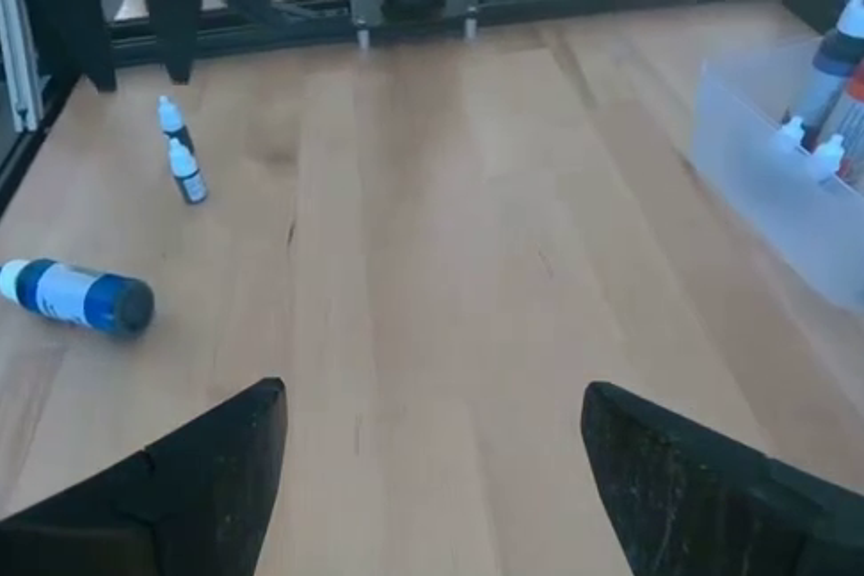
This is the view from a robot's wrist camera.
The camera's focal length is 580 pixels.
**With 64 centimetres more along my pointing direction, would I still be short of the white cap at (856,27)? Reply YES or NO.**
NO

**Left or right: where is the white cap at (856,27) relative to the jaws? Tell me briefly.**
To reach the white cap at (856,27), the hand has to go right.

